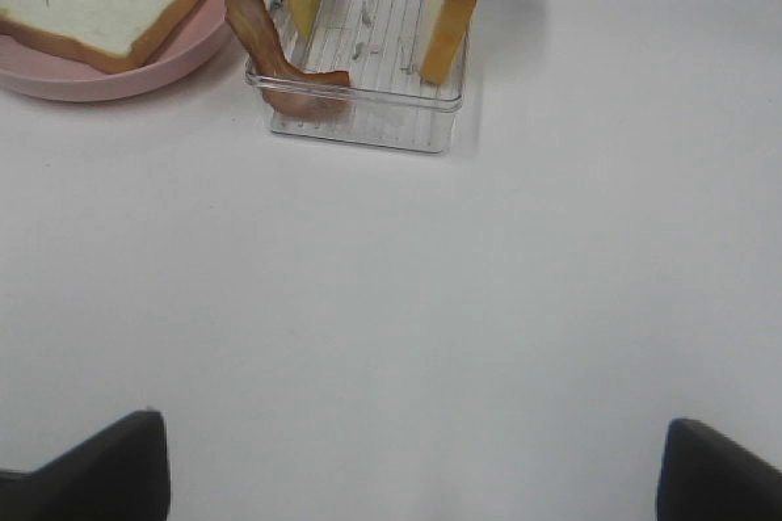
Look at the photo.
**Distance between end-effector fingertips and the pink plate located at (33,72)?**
Estimated at 44.0 cm.

